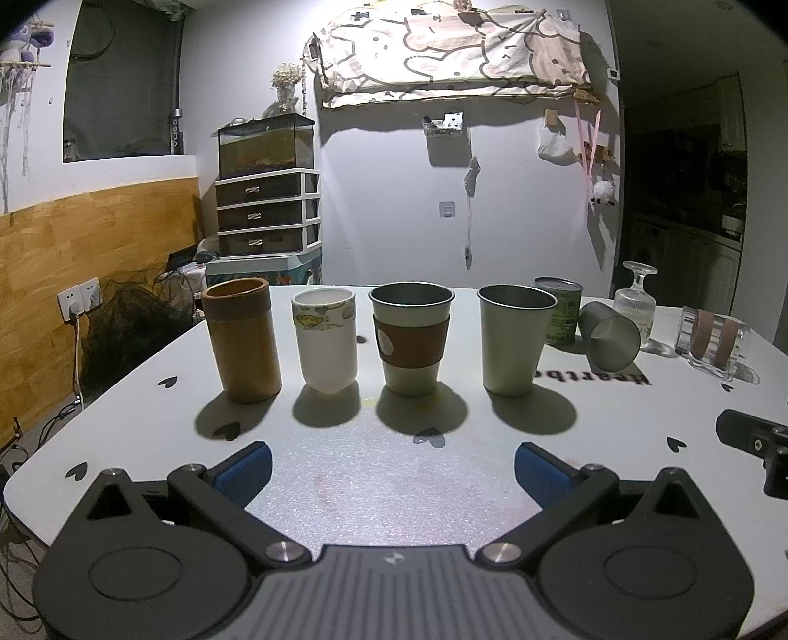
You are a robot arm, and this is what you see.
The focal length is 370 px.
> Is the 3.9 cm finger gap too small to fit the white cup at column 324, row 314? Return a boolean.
true
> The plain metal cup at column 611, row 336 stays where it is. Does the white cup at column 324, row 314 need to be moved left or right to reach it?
right
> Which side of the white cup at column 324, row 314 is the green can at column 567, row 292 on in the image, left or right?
right
